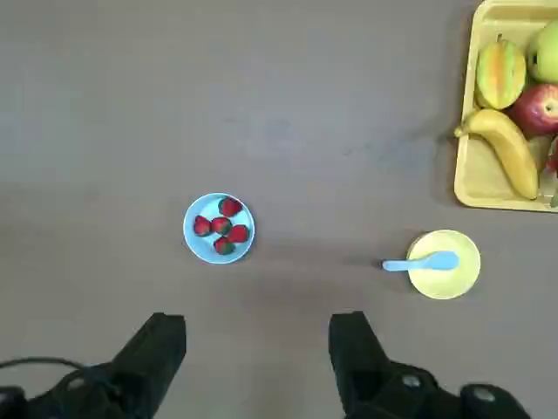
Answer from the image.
How far away from the viewer does the rectangular yellow tray sit?
(A) 58.5 cm (B) 120.6 cm (C) 13.7 cm (D) 28.3 cm

A

With the gripper opened to 5 cm, will the blue bowl near (206, 205) fit between the fingers?
(A) No (B) Yes

A

what's the real distance the rectangular yellow tray near (481, 185) to the yellow bowl near (437, 284)
(A) 9.5 cm (B) 18.9 cm

B

Judging from the image, how far is the blue bowl near (206, 205) from the pale blue spoon near (438, 261)?
(A) 26.2 cm (B) 41.3 cm

B

